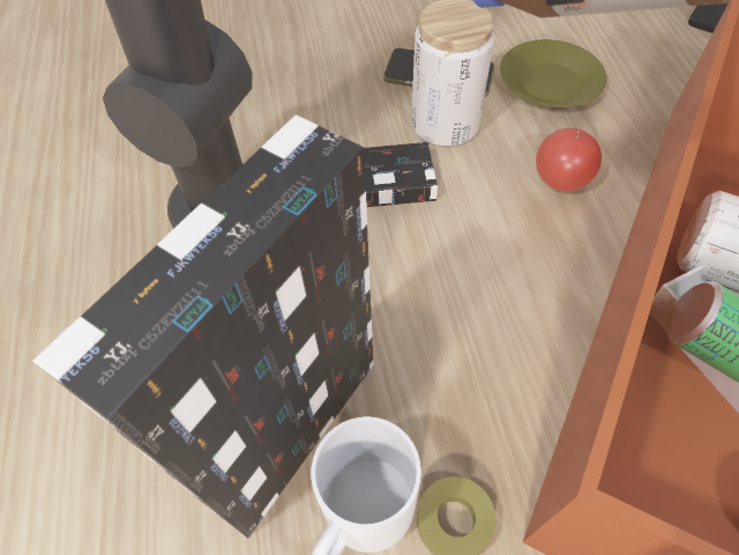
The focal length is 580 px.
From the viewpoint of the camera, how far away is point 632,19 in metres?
0.889

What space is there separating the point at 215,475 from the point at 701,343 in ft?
1.363

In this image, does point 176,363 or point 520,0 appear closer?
point 176,363

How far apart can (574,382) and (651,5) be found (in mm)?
373

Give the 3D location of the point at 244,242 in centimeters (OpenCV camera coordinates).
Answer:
(-6.4, -1.8, 29.8)

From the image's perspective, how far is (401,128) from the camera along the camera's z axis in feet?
2.521

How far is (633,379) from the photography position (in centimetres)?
56.6

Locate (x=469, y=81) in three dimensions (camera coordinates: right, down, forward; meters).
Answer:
(0.114, -0.223, 0.662)

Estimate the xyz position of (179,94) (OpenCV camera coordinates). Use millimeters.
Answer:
(-159, -153, 489)

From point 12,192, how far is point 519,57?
0.691 meters

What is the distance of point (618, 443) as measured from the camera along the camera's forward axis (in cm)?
53.2

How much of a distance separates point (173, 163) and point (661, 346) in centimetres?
51.1

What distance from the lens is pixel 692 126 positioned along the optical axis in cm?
52.3

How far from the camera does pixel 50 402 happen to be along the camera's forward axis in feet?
1.876

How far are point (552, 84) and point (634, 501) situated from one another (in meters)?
0.551

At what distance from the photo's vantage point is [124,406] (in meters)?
0.255

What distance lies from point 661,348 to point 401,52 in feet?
1.758

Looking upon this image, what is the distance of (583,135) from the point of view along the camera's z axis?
0.659 meters

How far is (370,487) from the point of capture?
0.516 metres
